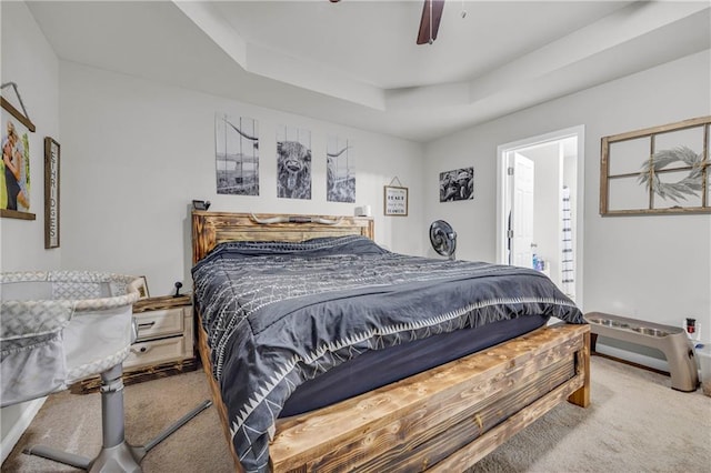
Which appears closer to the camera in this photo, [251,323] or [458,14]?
[251,323]

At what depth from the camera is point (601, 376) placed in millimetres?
2293

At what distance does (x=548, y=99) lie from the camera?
312cm

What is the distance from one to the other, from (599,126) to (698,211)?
40.6 inches

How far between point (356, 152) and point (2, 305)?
11.7 ft

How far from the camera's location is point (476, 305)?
1.48 metres

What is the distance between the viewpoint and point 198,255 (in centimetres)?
278

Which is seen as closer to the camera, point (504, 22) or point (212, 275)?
point (212, 275)

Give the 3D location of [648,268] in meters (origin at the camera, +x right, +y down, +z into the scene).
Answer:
(2.40, 0.26, 2.53)

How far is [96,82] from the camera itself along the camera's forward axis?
2545 millimetres

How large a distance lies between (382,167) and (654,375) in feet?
11.1

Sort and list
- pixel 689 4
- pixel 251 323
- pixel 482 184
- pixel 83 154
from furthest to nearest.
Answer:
pixel 482 184 → pixel 83 154 → pixel 689 4 → pixel 251 323

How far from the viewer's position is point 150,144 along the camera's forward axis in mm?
2768

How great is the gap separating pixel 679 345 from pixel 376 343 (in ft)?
7.64

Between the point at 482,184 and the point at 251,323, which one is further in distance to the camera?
the point at 482,184

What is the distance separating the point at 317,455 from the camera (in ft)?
2.96

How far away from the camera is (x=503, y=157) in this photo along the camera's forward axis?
3625 millimetres

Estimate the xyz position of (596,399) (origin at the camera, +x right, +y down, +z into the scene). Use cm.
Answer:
(155, 105, 198)

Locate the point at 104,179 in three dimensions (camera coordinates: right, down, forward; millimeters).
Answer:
(-2096, -479, 2580)

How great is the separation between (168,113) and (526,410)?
351 cm

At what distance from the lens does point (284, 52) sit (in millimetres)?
2750

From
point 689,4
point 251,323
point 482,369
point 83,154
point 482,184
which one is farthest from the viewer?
point 482,184

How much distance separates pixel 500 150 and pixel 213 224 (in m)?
3.25
